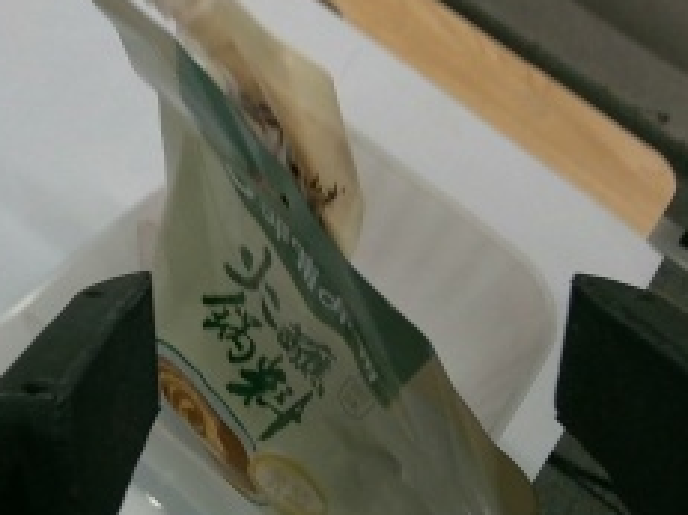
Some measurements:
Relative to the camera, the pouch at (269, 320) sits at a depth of 17.3 centimeters.
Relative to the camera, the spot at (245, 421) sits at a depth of 19.3 centimeters.
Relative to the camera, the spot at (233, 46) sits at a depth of 15.0 centimeters.
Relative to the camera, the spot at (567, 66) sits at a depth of 140.3 centimeters.
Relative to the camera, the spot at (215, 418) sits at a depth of 20.0 centimeters.
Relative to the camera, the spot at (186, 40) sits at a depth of 16.0 centimeters.
